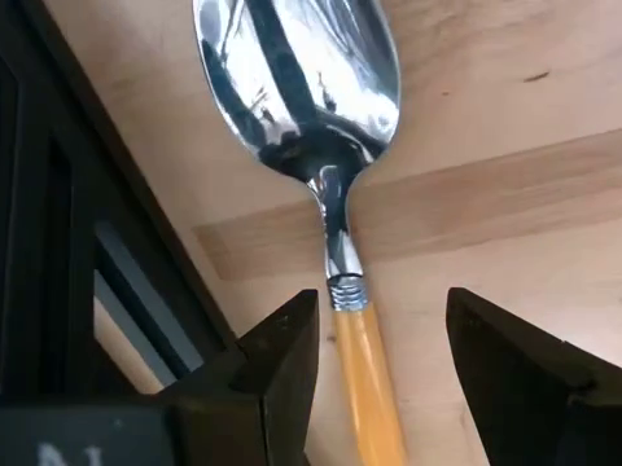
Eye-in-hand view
The camera sees the spot at pixel (x=369, y=197) at a depth of 109 mm.
The camera sees the spot at pixel (x=130, y=273) at a depth of 105 mm.
The camera sees the spot at pixel (x=359, y=21) at a depth of 85 mm.
The camera sees the spot at pixel (x=503, y=190) at a depth of 107 mm.
The camera sees the spot at pixel (x=254, y=95) at a depth of 91 mm.
The camera sees the spot at pixel (x=372, y=23) at a depth of 85 mm.
From the viewpoint of this photo, the spot at pixel (x=416, y=38) is 88 mm away.
The actual distance between the spot at pixel (x=369, y=197) and the spot at pixel (x=372, y=23) is close to 41 mm.
